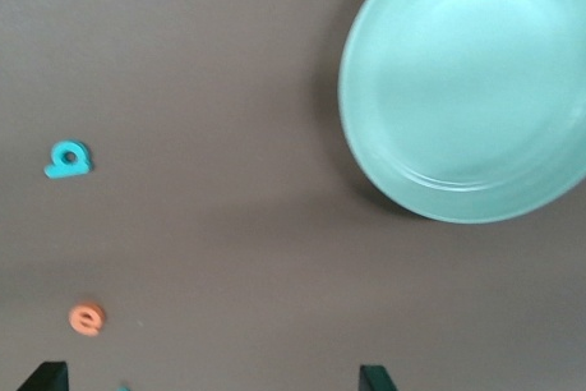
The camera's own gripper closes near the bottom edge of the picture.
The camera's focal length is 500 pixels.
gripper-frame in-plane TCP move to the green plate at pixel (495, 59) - right: 0.18 meters, up: 0.13 meters
